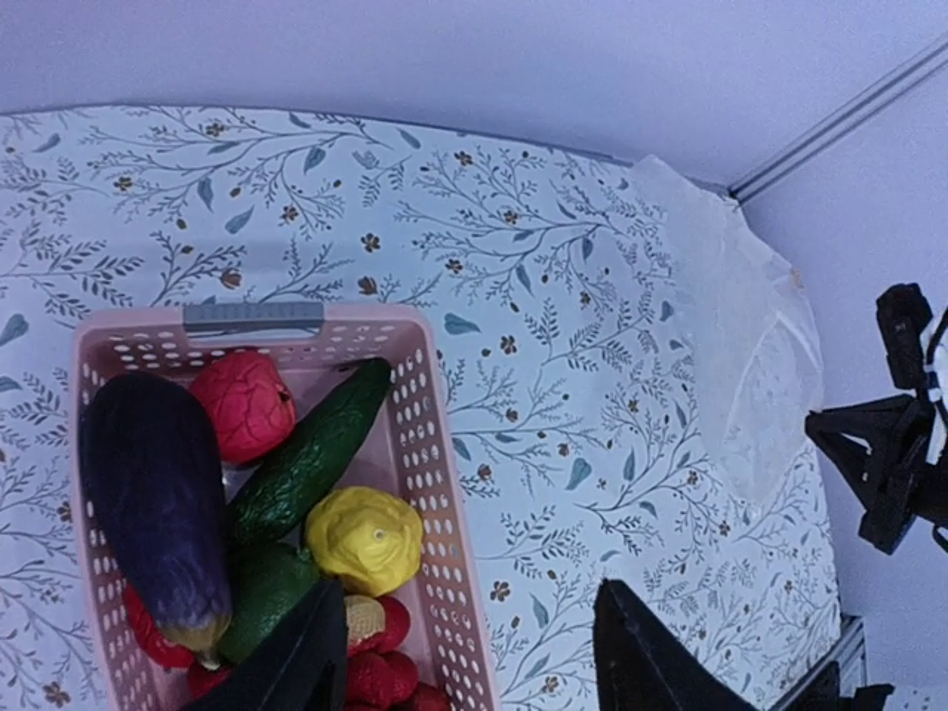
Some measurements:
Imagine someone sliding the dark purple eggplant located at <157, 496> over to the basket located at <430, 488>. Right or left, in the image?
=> right
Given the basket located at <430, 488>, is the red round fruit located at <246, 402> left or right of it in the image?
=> left
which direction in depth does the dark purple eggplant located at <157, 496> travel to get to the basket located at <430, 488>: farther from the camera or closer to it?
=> farther
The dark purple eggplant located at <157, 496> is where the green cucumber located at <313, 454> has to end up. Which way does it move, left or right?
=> left
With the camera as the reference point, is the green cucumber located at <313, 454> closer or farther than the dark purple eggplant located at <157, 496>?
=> farther
